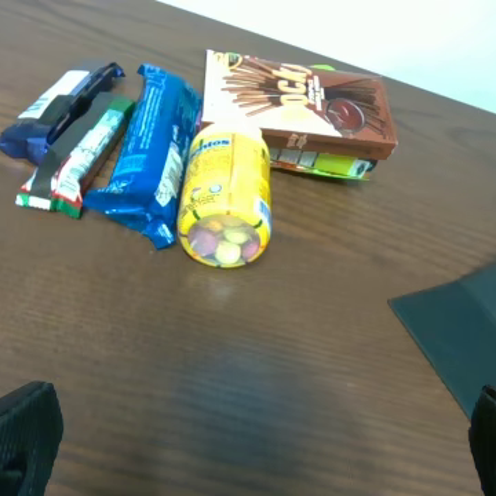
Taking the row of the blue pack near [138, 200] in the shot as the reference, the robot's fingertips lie below it.
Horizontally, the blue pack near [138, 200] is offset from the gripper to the left.
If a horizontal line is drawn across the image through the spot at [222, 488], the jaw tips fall above it.
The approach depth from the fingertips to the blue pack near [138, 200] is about 7in.
